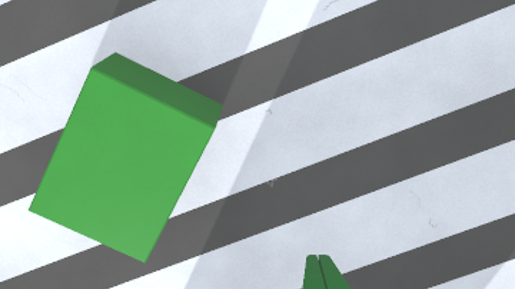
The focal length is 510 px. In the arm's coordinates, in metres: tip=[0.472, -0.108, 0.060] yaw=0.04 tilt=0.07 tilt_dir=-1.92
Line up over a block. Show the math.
Block: pixel (125, 156)
Spot straight below the gripper: (306, 195)
Offset right in the picture: about -0.066 m
Offset up in the picture: about 0.029 m
Picture right, in the arm's axes = (cos(yaw), sin(yaw)) = (cos(0.04), sin(0.04)) = (0.999, 0.040)
Picture up, in the arm's axes = (-sin(yaw), cos(yaw)) = (-0.040, 0.999)
Move = offset right * picture right + offset up * picture up = -0.066 * (0.999, 0.040) + 0.029 * (-0.040, 0.999) = (-0.067, 0.026) m
Goal = tip + move = (0.472, -0.108) + (-0.067, 0.026) = (0.405, -0.082) m
Distance to move = sqrt((-0.067)^2 + 0.026^2) = 0.072 m
Lined up before the move (within 0.02 m)? 0.072 >= 0.02, so no
